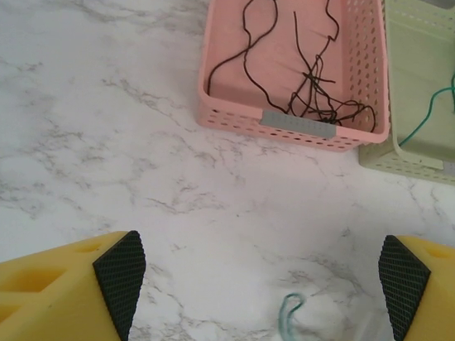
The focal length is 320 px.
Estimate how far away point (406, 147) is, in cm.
45.4
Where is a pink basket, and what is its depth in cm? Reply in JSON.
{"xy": [237, 108], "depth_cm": 30.6}
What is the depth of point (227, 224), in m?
0.35
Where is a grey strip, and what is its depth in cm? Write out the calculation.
Location: (278, 120)
Edges: (262, 117), (335, 133)
Apparent span = sqrt((335 - 262)**2 + (133 - 117)**2) = 75 px
Actual span ~ 7.8 cm
Distance = focal length * actual span / apparent span = 320 * 7.8 / 75 = 33.3 cm
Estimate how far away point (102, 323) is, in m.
0.08
